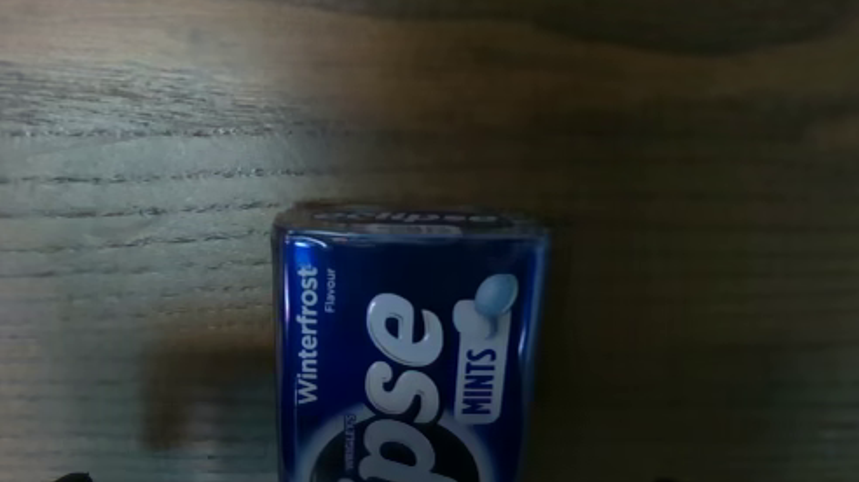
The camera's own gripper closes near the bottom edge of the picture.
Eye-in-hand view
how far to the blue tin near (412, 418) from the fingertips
Distance is 0.020 metres.
